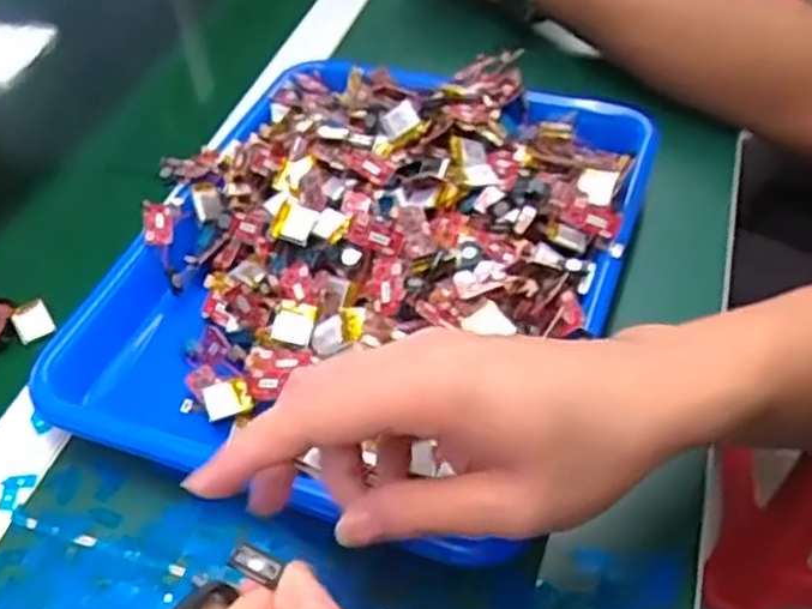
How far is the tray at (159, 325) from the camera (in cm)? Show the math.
Edge pixels: (28, 377), (518, 545)
Actual size ~ 28.2 cm
Size in the image = sqrt((518 - 28)**2 + (545 - 377)**2) = 518 px
Focal length ~ 800 px
Distance from the camera = focal length * actual size / size in the image = 800 * 28.2 / 518 = 43.6 cm
